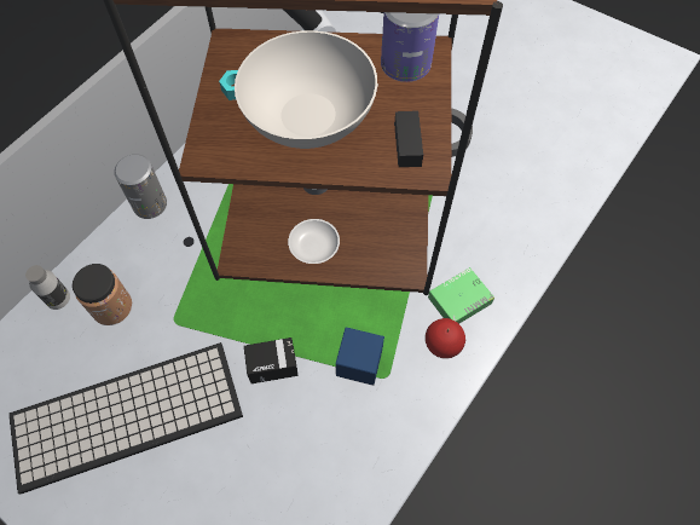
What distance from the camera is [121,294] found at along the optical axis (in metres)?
1.077

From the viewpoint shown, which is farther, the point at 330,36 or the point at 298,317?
the point at 298,317

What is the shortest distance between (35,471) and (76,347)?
20.7 cm

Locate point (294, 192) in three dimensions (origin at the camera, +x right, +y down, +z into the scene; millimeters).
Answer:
(-105, -131, 1230)

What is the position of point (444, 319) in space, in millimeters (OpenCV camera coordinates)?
(151, 92, 1074)

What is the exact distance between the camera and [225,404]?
104.2 cm

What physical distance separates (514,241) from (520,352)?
2.340ft

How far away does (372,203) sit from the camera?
1.220 metres

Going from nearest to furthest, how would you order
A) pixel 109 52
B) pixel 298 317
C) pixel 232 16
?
pixel 298 317 → pixel 232 16 → pixel 109 52

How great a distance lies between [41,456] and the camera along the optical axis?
1001mm

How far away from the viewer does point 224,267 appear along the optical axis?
1157 millimetres

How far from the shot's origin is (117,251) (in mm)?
1188

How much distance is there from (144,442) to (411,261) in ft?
1.750

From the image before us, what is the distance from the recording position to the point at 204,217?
1.222 metres

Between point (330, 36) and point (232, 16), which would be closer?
point (330, 36)

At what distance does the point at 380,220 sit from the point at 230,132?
380 millimetres

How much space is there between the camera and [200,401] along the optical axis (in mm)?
1044
